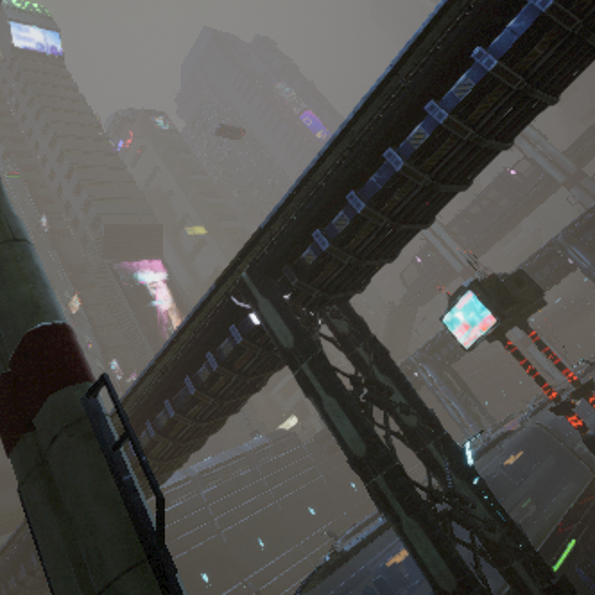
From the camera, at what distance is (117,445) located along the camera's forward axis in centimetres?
789

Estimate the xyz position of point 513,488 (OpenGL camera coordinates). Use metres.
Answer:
(7.39, -6.48, -22.94)

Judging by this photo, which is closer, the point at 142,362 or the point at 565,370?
the point at 565,370

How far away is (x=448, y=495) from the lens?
48.4 ft

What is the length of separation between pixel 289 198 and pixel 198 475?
34.6 metres

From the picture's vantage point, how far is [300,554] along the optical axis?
45368mm

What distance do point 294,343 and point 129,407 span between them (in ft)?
26.4

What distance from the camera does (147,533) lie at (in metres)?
7.64

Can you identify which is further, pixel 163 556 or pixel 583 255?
pixel 583 255

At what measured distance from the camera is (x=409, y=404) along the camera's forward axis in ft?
53.9

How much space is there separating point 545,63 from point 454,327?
473 inches

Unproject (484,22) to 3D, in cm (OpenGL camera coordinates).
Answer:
(364, 544, -1121)

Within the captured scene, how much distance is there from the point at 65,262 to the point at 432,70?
63.1 metres

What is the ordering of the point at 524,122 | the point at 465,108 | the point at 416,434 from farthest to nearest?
the point at 416,434, the point at 524,122, the point at 465,108

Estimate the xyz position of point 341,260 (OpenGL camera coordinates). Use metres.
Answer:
(1.00, 0.98, -14.37)

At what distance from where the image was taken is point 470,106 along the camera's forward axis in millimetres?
11992

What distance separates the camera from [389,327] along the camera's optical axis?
3010 inches

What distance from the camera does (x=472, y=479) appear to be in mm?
15318

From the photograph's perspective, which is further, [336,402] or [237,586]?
[237,586]

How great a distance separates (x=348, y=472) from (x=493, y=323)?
36.5m

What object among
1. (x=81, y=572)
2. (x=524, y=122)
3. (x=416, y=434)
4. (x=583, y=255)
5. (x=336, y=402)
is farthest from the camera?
(x=583, y=255)

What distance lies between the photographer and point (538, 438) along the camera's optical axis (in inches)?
1057

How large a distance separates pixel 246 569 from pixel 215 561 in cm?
240
